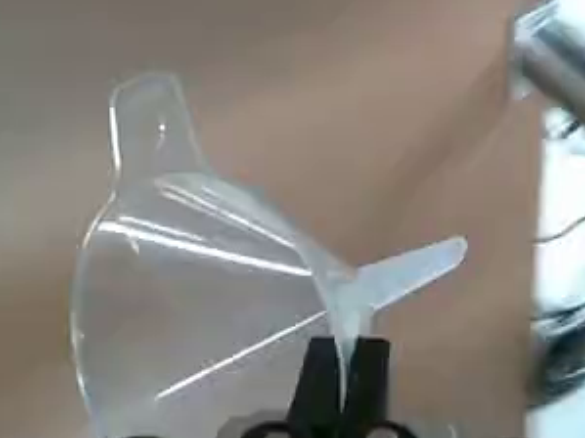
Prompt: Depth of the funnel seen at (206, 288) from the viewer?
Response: around 22.7 cm

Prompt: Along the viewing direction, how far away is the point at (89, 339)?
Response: around 22.6 cm

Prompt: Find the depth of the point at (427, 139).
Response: around 56.9 cm

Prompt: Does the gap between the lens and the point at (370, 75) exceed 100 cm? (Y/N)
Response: N

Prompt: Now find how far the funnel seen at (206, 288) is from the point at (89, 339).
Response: around 3.5 cm

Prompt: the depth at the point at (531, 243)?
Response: around 73.5 cm

